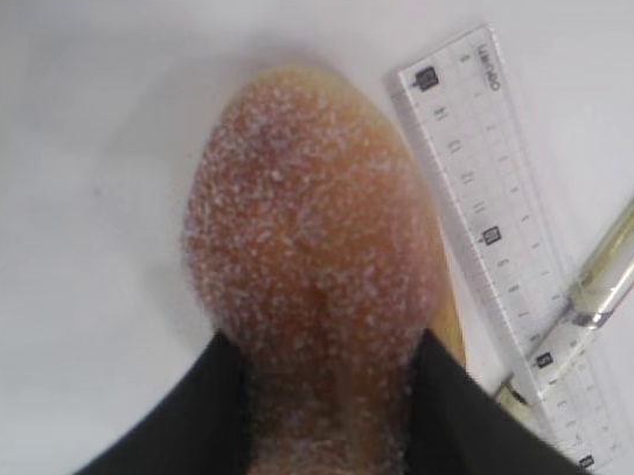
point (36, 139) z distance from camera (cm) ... 12.6
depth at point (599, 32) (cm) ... 15.0
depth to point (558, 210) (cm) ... 17.1
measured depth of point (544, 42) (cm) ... 14.7
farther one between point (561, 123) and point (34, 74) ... point (561, 123)
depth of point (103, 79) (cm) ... 12.4
